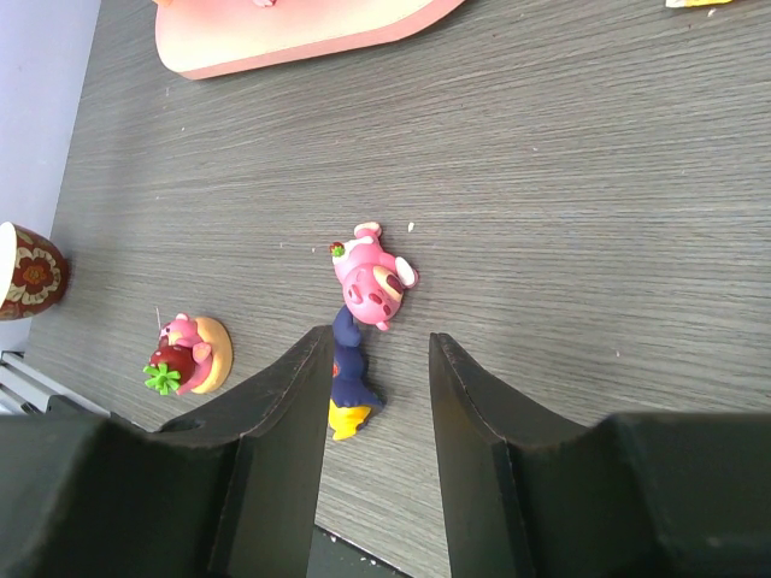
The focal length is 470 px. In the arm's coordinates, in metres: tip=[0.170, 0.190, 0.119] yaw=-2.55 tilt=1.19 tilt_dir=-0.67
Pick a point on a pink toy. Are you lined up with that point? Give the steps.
Pink toy: pixel (374, 276)
Going straight down, the gripper lands at: (513, 362)
Gap right in the image ≈ -0.064 m
Gap up in the image ≈ 0.047 m
Image right, in the arm's axes = (cos(yaw), sin(yaw)) = (cos(-2.55), sin(-2.55)) = (-0.830, -0.558)
Image up, in the arm's axes = (-sin(yaw), cos(yaw)) = (0.558, -0.830)
Move = gap right · image right + gap up · image up = -0.064 · (-0.830, -0.558) + 0.047 · (0.558, -0.830) = (0.079, -0.003) m
Target = tip + move = (0.170, 0.190) + (0.079, -0.003) = (0.249, 0.187) m
Distance to move = √(0.079² + (-0.003)²) = 0.079 m
Lined up (within 0.02 m)? 0.079 ≥ 0.02, so no
